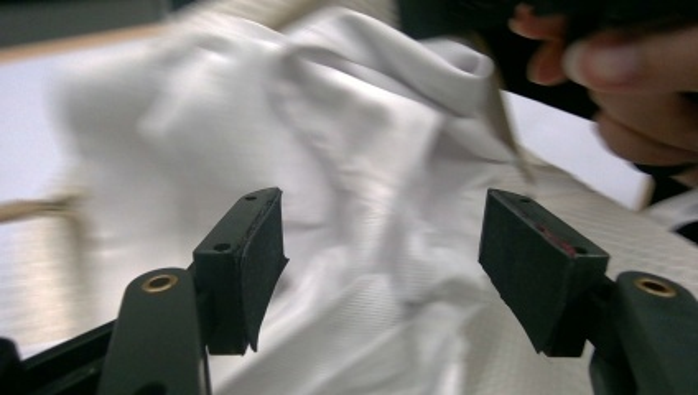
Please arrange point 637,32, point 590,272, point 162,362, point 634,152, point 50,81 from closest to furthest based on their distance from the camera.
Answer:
1. point 162,362
2. point 590,272
3. point 637,32
4. point 634,152
5. point 50,81

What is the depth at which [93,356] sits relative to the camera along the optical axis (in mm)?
60

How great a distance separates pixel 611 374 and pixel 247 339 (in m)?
0.067

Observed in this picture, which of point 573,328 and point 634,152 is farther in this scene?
point 634,152

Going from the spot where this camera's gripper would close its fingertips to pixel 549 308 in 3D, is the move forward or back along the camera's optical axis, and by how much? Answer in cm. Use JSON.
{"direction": "back", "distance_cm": 4.0}

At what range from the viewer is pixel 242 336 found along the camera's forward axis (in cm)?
7.2

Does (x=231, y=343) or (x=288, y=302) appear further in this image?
(x=288, y=302)

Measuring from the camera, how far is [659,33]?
10.1 centimetres

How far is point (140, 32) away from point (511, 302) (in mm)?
511

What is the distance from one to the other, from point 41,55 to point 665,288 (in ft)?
1.583

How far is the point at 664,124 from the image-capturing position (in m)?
0.129

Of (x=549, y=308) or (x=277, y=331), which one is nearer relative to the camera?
(x=549, y=308)

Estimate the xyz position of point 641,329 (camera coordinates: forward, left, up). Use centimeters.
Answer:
(5.4, -4.5, -2.0)

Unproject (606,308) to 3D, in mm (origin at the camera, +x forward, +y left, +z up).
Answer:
(65, -47, -20)

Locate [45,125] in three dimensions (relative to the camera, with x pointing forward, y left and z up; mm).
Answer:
(263, 226, 54)

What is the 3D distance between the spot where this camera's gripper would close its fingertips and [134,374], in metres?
0.079

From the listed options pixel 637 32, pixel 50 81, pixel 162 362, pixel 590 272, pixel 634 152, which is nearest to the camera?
pixel 162 362

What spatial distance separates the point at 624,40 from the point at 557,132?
268 mm

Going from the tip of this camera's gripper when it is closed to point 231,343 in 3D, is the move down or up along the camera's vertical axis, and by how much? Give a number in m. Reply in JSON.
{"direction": "down", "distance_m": 0.022}

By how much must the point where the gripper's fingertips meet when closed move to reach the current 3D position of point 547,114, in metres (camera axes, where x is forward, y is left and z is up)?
(0.259, -0.198, 0.095)

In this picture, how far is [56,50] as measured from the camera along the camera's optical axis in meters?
0.361

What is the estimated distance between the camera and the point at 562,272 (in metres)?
0.070

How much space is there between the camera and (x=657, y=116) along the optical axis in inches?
5.01

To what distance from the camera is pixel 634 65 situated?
10.4 cm

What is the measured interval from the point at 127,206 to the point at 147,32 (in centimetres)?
34.2

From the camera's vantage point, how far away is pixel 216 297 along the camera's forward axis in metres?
0.069
